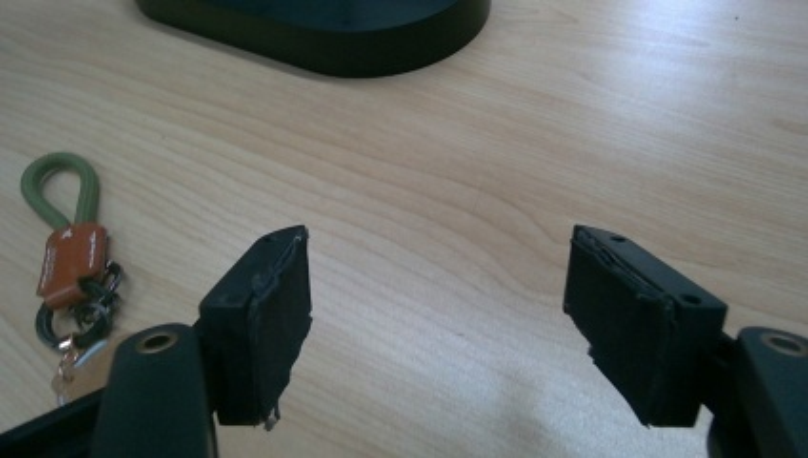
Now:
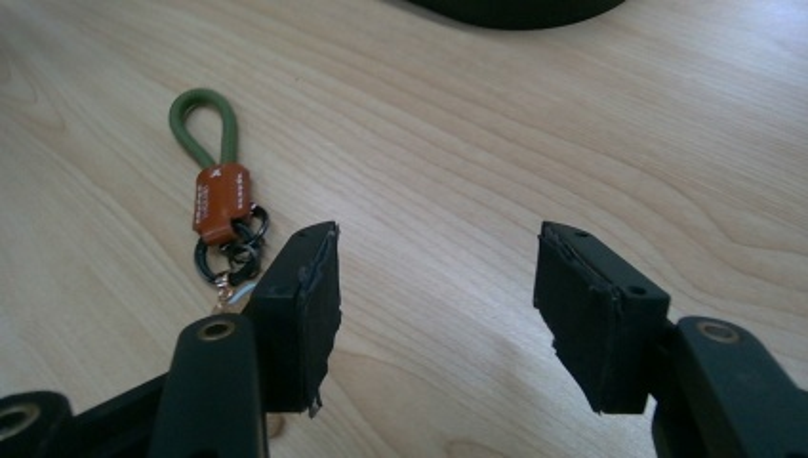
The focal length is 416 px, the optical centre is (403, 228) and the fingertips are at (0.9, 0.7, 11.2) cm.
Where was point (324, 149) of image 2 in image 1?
[188, 200]
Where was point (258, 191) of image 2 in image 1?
[115, 248]
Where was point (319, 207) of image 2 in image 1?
[179, 256]
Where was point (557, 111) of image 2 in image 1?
[405, 145]
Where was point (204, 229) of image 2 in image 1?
[48, 292]
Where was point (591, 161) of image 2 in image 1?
[436, 185]
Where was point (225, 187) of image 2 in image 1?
[77, 247]
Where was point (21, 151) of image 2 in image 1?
out of view
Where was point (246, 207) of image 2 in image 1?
[98, 265]
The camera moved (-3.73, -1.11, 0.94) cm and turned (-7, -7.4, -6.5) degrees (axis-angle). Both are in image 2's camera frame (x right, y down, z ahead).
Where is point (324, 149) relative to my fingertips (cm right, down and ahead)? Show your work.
Match in image 1: (188, 200)
Lens distortion: small
Without the rotation = (188, 200) rotated by (7, 7.4, 6.5) degrees = (256, 131)
Shift in x = 256 - 324 = -68 px
Pixels from centre = 256 - 403 = -147 px
Depth = (focal length * move right - pixels from centre * move ahead) / shift = (416 * (-3.73) - (-147) * 0.94) / (-68) = (-1551.68 - (-138.18)) / (-68) = -1413.5 / (-68) = 20.8 cm
Right of the camera = (x - centre x) * depth / focal length = (324 - 403) * 20.8 / 416 = -4.0 cm
Down from the camera = (y - centre y) * depth / focal length = (149 - 228) * 20.8 / 416 = -4.0 cm
From the fingertips = (right, down, depth) - fingertips = (-4.0, -4.0, 20.8) - (0.9, 0.7, 11.2) = (-4.9, -4.7, 9.6) cm
Between the fingers? no
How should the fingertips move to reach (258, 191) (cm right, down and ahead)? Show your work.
Match in image 1: (115, 248)
Lens distortion: small
Without the rotation = (115, 248) rotated by (7, 7.4, 6.5) degrees = (189, 170)
Shift in x = 189 - 258 = -69 px
Pixels from centre = 189 - 403 = -214 px
Depth = (focal length * move right - pixels from centre * move ahead) / shift = (416 * (-3.73) - (-214) * 0.94) / (-69) = (-1551.68 - (-201.16)) / (-69) = -1350.52 / (-69) = 19.6 cm
Right of the camera = (x - centre x) * depth / focal length = (258 - 403) * 19.6 / 416 = -6.8 cm
Down from the camera = (y - centre y) * depth / focal length = (191 - 228) * 19.6 / 416 = -1.7 cm
From the fingertips = (right, down, depth) - fingertips = (-6.8, -1.7, 19.6) - (0.9, 0.7, 11.2) = (-7.7, -2.4, 8.4) cm
Between the fingers? no
